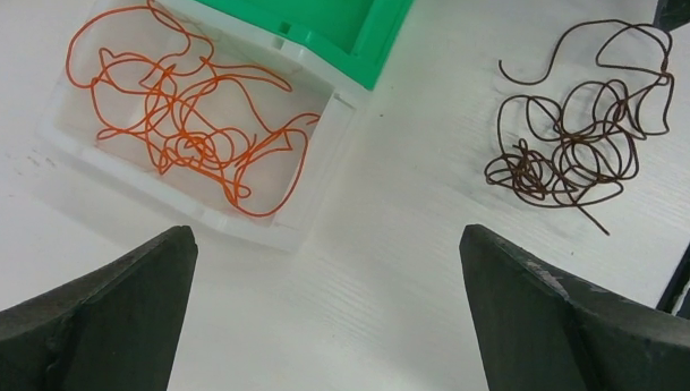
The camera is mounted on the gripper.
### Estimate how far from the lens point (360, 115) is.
About 329 mm

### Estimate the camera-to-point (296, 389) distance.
About 358 mm

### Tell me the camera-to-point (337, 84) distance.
About 310 mm

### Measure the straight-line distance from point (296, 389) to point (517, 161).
About 226 mm

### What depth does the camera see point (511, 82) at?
About 347 mm

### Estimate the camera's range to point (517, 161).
About 345 mm

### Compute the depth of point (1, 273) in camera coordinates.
About 388 mm

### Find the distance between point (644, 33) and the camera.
About 338 mm

